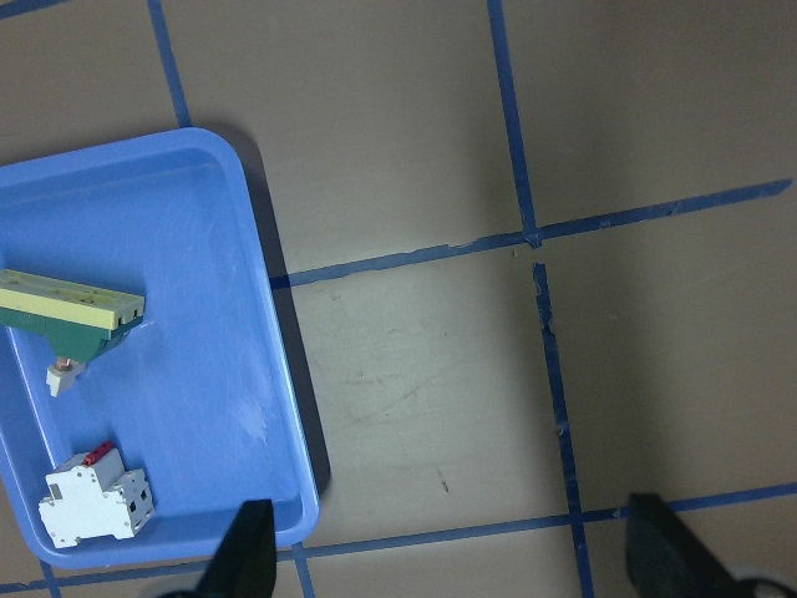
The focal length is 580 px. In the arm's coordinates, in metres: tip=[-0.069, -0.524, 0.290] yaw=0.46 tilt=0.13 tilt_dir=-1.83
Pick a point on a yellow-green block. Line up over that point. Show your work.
Yellow-green block: at (81, 304)
Spot straight below the gripper: (451, 297)
Gap right in the picture ~ -0.270 m
Gap up in the picture ~ 0.002 m
Picture right, in the arm's axes = (cos(yaw), sin(yaw)) = (cos(0.46), sin(0.46)) = (0.896, 0.444)
Picture up, in the arm's axes = (-sin(yaw), cos(yaw)) = (-0.444, 0.896)
Move = gap right * picture right + gap up * picture up = -0.270 * (0.896, 0.444) + 0.002 * (-0.444, 0.896) = (-0.243, -0.118) m
New position = tip + move = (-0.069, -0.524) + (-0.243, -0.118) = (-0.312, -0.642) m
Length of the move = sqrt((-0.243)**2 + (-0.118)**2) = 0.270 m
Lined up already (within 0.02 m)? 0.270 >= 0.02, so no
